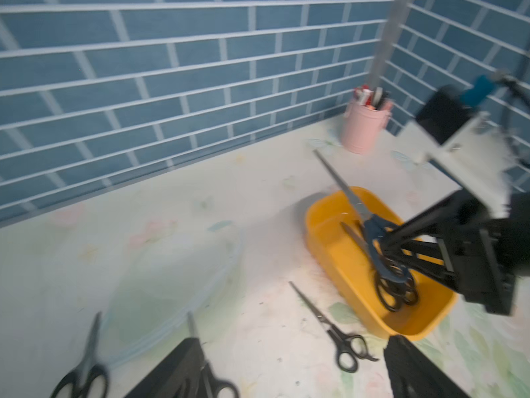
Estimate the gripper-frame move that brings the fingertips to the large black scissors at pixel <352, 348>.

88mm to the right / 233mm down / 147mm forward

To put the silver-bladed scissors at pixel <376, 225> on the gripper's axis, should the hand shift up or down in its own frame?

Down

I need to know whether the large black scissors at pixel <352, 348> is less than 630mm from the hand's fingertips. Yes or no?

Yes

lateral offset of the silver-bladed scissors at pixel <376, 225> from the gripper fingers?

88mm to the right

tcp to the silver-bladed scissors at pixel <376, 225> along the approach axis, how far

Roughly 141mm

